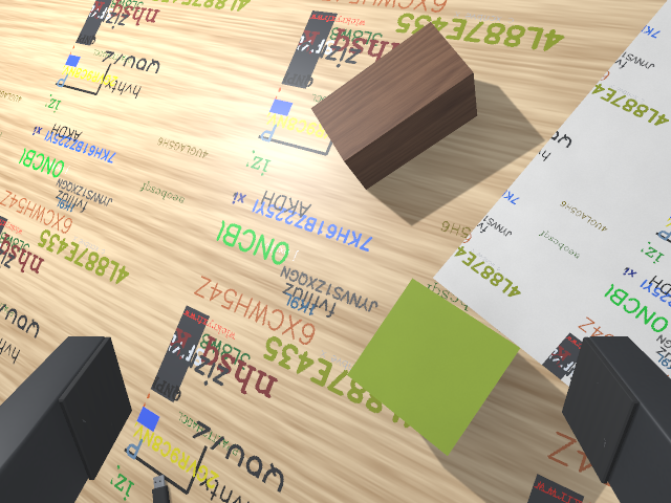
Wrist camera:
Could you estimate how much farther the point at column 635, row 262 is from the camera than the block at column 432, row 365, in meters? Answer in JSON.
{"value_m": 0.032}
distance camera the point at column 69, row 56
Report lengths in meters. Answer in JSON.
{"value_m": 0.443}
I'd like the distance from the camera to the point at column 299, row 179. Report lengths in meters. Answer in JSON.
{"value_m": 0.324}
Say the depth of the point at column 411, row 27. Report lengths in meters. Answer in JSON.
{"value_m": 0.321}
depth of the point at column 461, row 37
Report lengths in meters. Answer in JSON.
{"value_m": 0.306}
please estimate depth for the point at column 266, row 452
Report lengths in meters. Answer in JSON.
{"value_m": 0.286}
